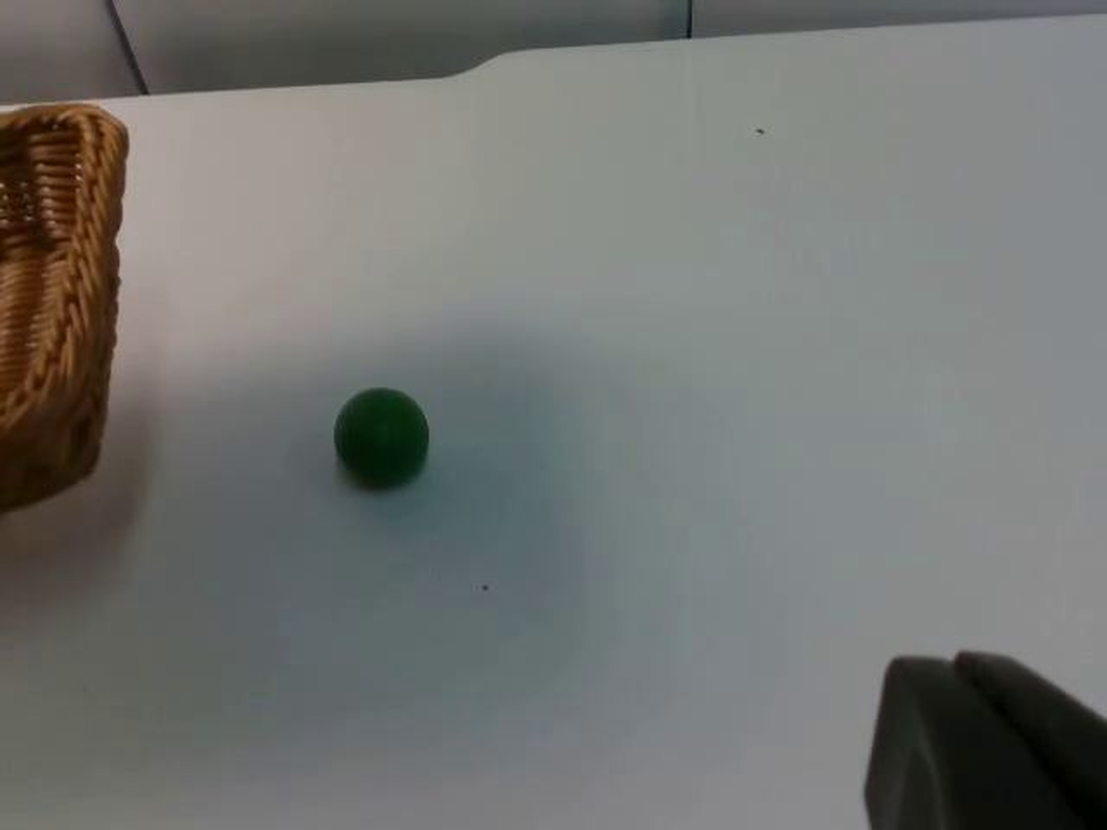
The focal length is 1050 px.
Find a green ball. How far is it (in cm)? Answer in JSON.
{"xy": [383, 433], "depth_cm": 47.0}
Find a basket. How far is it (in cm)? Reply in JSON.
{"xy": [63, 154], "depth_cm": 49.5}
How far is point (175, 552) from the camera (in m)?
0.472
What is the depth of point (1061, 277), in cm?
57.4
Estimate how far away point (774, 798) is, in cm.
38.6
